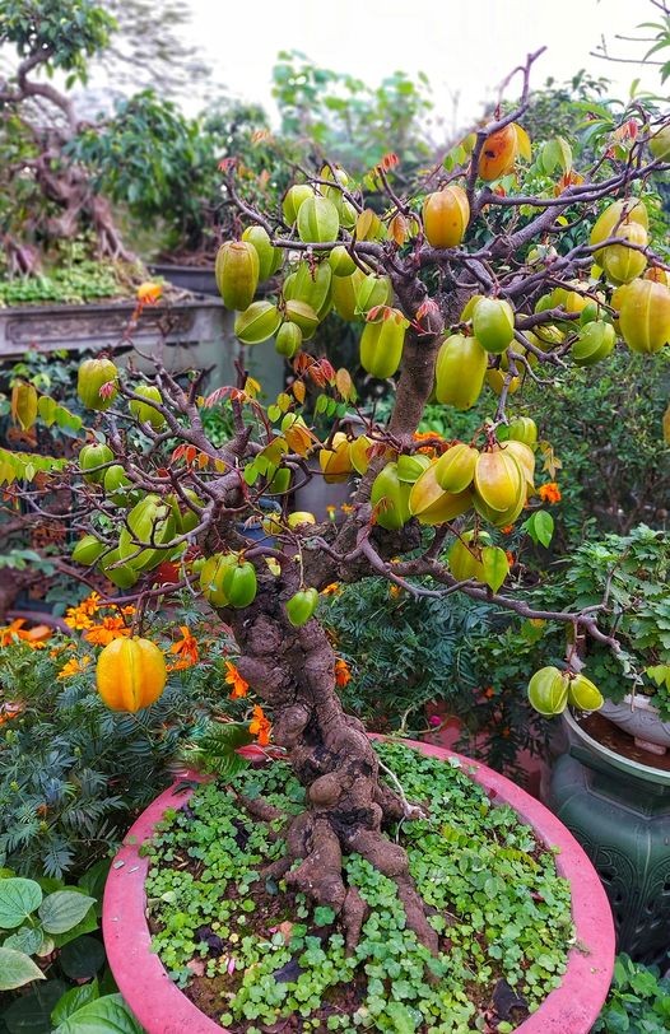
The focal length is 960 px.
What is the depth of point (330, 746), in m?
1.233
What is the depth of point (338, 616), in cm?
166.0
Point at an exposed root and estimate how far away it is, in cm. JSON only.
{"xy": [400, 876], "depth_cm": 118.1}
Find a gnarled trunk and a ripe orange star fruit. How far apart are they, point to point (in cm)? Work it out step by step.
Gnarled trunk: pixel (324, 767), depth ≈ 122.7 cm
Ripe orange star fruit: pixel (130, 674), depth ≈ 97.2 cm
Gap across the image ≈ 25.2 cm
Depth gap = 122.7 − 97.2 = 25.5 cm
Total distance = √(gap across the image² + depth gap²) = √(25.2² + 25.5²) = 35.9 cm
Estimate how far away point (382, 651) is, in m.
1.586
